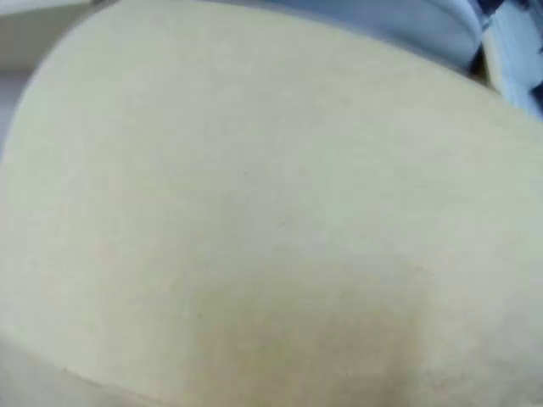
What's the camera's distance to the surface at (430,26)?
15.4 cm.
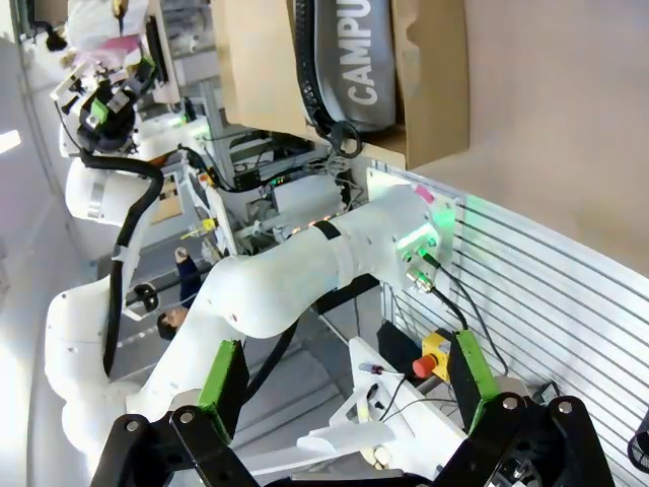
What's the camera's distance to the surface at (248,194)?
223.1 cm.
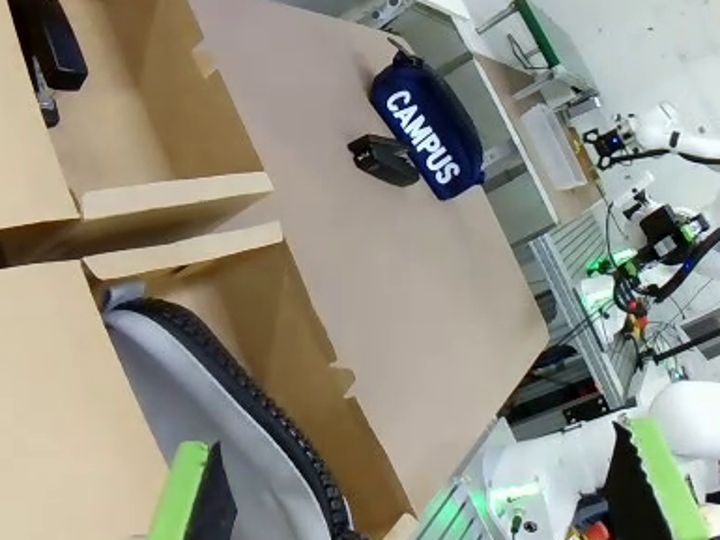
What's the camera's distance to the surface at (545,88)?
248.7 cm.
